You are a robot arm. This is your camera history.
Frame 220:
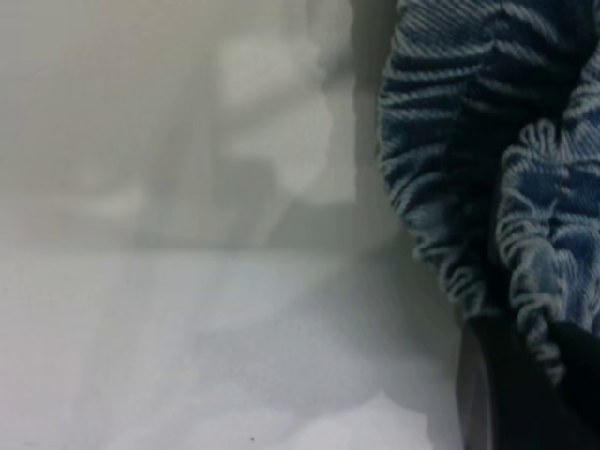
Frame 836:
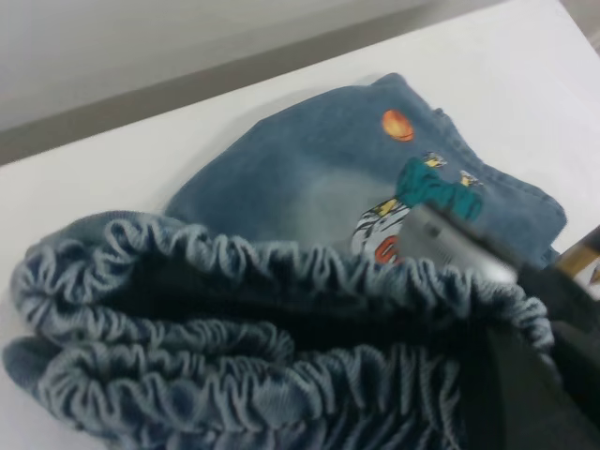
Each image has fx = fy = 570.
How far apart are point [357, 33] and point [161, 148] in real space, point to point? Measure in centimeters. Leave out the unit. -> 25.9
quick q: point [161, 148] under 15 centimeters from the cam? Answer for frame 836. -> no
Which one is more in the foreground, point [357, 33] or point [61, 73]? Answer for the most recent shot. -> point [61, 73]
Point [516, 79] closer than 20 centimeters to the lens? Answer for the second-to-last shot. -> yes
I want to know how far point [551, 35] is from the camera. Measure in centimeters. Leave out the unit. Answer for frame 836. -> 57.1
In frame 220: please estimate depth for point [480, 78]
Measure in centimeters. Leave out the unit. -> 12.6
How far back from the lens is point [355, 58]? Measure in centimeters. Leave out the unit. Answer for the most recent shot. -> 43.8
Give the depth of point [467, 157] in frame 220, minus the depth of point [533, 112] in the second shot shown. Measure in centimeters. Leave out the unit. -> -37.3
